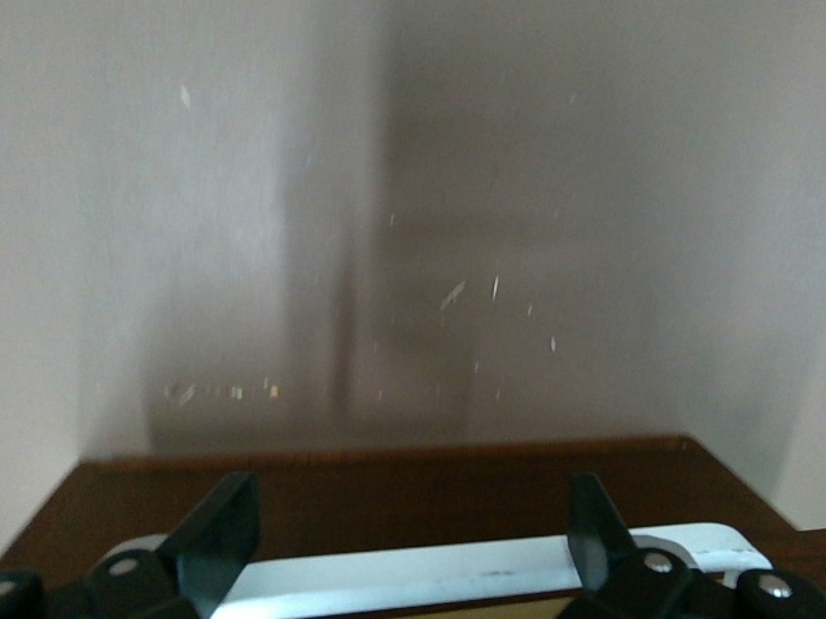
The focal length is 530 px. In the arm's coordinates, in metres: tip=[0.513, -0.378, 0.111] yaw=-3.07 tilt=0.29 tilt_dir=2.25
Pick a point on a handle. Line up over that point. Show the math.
Handle: pixel (482, 570)
Spot straight below the gripper: (384, 344)
Gap right in the image ≈ 0.021 m
Gap up in the image ≈ -0.022 m
Image right, in the arm's axes = (cos(yaw), sin(yaw)) = (cos(-3.07), sin(-3.07)) = (-0.997, -0.072)
Image up, in the arm's axes = (-sin(yaw), cos(yaw)) = (0.072, -0.997)
Move = gap right × image right + gap up × image up = 0.021 × (-0.997, -0.072) + (-0.022) × (0.072, -0.997) = (-0.023, 0.020) m
New position = tip + move = (0.513, -0.378) + (-0.023, 0.020) = (0.490, -0.358) m
Length of the move = √((-0.023)² + 0.020²) = 0.030 m
Lined up before the move (within 0.02 m)? 0.030 ≥ 0.02, so no
